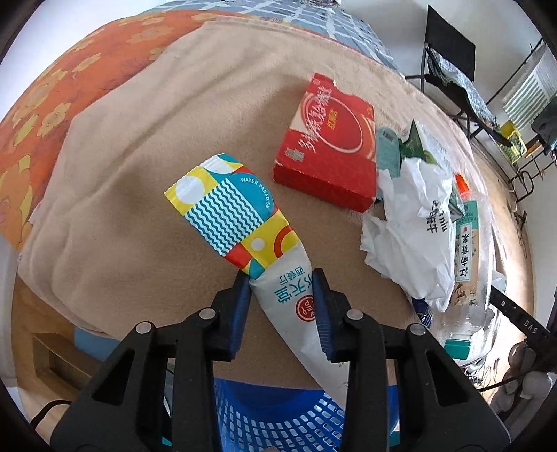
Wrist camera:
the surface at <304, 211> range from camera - 0.154 metres
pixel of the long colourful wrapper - <243, 229>
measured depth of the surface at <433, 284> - 0.100 metres
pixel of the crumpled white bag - <414, 216>
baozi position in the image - baozi not visible
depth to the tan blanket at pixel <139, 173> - 0.125 metres
